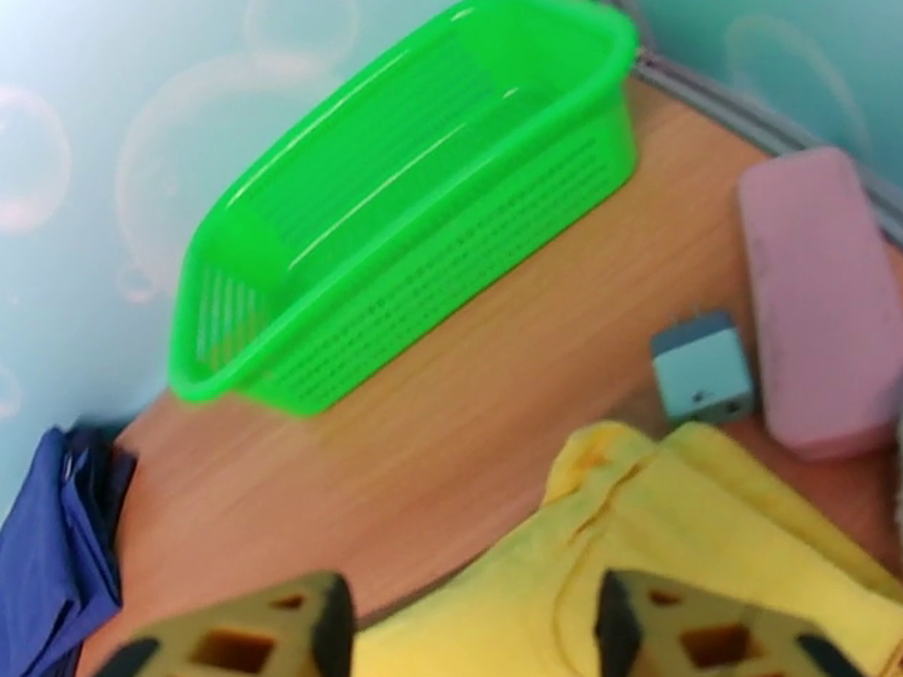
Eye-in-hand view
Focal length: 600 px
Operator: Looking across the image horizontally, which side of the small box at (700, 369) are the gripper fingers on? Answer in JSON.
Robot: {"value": "left"}
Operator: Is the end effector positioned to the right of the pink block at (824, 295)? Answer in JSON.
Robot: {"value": false}
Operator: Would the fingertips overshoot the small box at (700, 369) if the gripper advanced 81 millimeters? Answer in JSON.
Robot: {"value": false}
